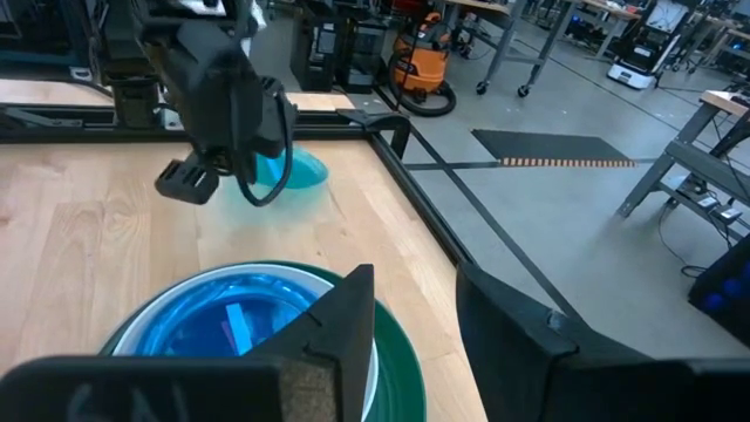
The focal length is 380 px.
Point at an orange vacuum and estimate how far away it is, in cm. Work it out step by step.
Pixel: (417, 62)
Edge pixels: (388, 67), (445, 63)
Span in pixels = sqrt((445 - 388)^2 + (67 - 63)^2) = 57 px
Real span: about 49.6 cm
Depth = focal length * real span / span in pixels = 380 * 49.6 / 57 = 330.7 cm
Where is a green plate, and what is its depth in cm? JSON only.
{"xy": [400, 405], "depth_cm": 30.3}
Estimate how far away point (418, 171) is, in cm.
240.9
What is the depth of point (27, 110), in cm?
51.0
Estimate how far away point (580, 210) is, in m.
2.504
